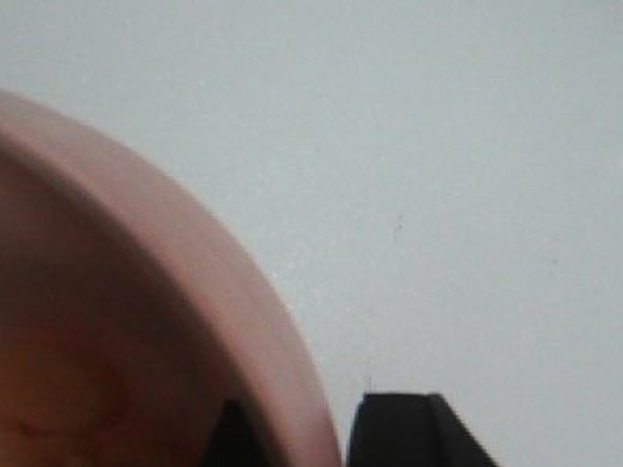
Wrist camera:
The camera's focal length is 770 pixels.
**Which one's further back, point (494,332) or point (567,159)?**
point (567,159)

**Report the depth value at point (342,134).**
43.5 cm

**Quick one: depth of point (356,173)?**
42.1 cm

**Please report the distance between the lens and point (115,236).**
13.6 cm

**At what distance from the camera does point (433,261) appear?**
39.9 cm

**What is the depth value of point (342,213)?**
40.3 cm

**Find the real distance, not the image one, between point (342,213) and point (433,261).**
5.4 cm

